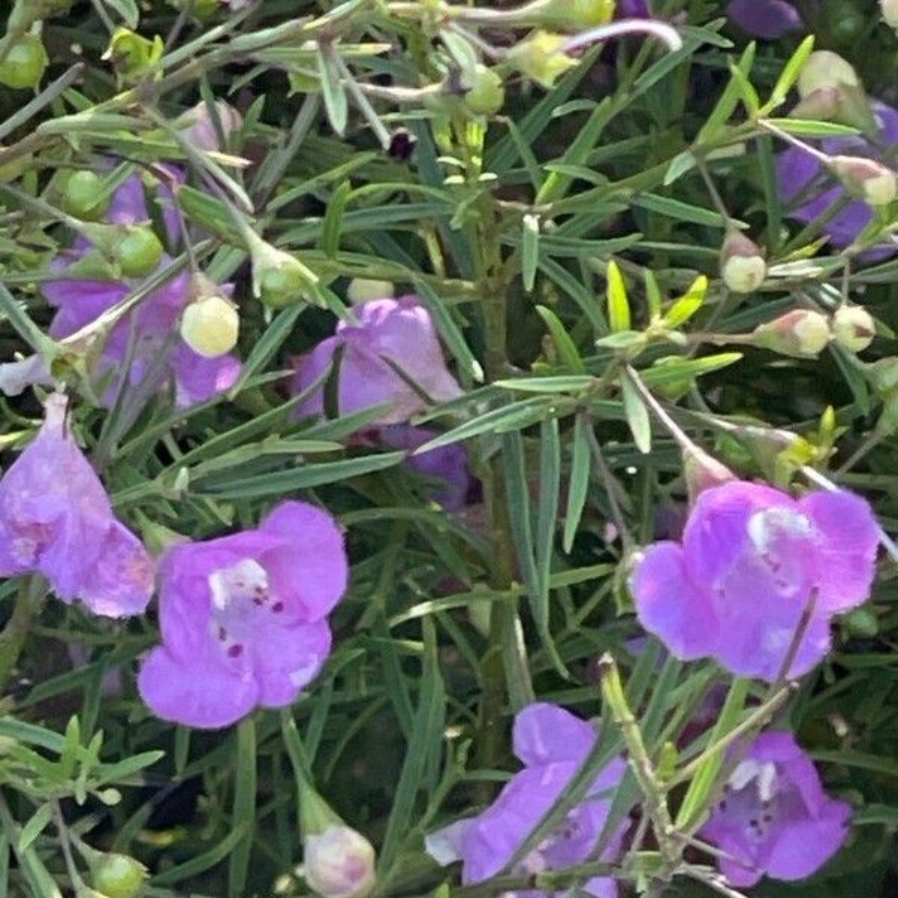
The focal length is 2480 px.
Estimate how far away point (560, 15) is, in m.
0.206
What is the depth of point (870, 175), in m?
0.226
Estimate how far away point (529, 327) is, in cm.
27.8
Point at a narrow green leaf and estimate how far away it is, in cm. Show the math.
Location: (576, 481)
Edges: (569, 553), (584, 415)
Span in pixels = √((584 − 569)² + (553 − 415)²) = 139 px
Actual span ≈ 1.3 cm
Distance = focal length × actual span ÷ span in pixels = 2480 × 1.3 ÷ 139 = 23.2 cm
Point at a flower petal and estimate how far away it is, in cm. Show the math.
Location: (195, 690)
Edges: (138, 675), (255, 704)
Span in pixels = √((255 − 138)² + (704 − 675)²) = 121 px
Actual span ≈ 1.2 cm
Distance = focal length × actual span ÷ span in pixels = 2480 × 1.2 ÷ 121 = 24.6 cm
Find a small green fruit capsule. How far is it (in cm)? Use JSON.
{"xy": [118, 876], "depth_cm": 22.3}
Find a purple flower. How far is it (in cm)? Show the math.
Location: (758, 576)
Edges: (641, 618), (877, 532)
Span in pixels = √((877 − 641)² + (618 − 532)²) = 251 px
Actual span ≈ 2.3 cm
Distance = focal length × actual span ÷ span in pixels = 2480 × 2.3 ÷ 251 = 22.7 cm
